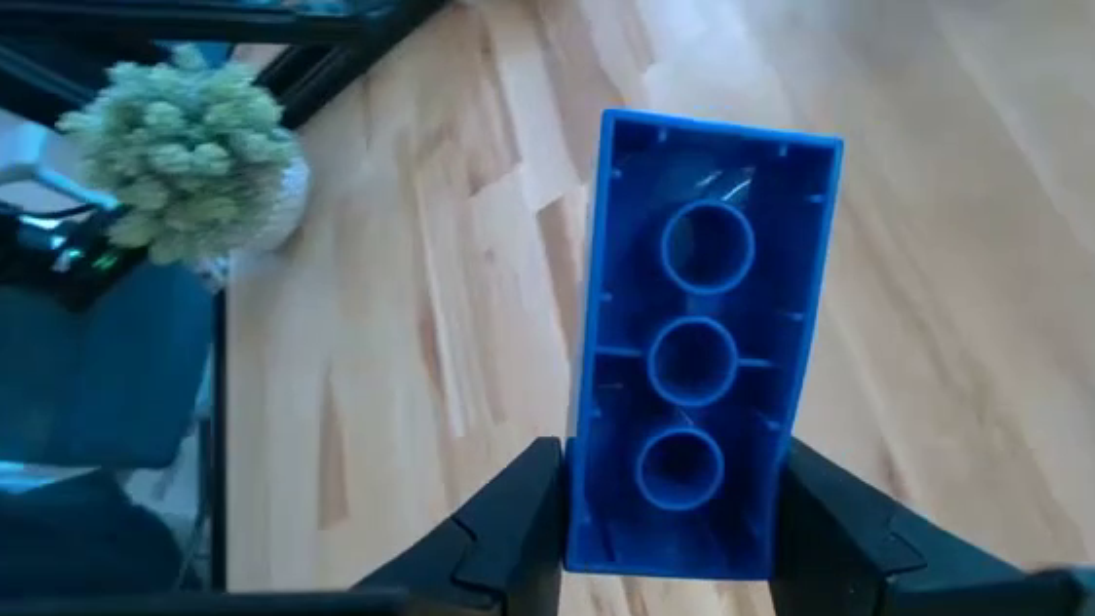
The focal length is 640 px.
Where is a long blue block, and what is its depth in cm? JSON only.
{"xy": [716, 192], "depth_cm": 9.0}
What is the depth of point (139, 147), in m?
0.399
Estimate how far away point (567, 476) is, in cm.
9.2
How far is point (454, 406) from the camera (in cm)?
37.4
